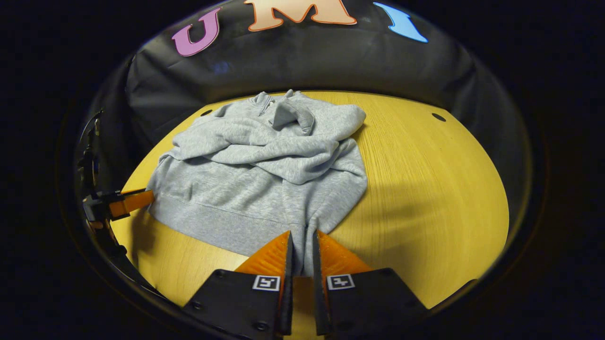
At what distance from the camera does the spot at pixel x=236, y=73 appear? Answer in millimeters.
About 431 mm.
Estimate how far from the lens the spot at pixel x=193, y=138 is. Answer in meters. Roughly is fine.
Its depth is about 0.23 m.
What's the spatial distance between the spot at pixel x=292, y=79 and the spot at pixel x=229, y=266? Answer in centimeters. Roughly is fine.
approx 61 cm
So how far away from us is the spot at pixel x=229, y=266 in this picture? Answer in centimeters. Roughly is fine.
12 cm from the camera.
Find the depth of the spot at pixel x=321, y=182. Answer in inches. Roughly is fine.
Its depth is about 8 in.
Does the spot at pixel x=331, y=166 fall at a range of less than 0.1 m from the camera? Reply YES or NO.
NO.
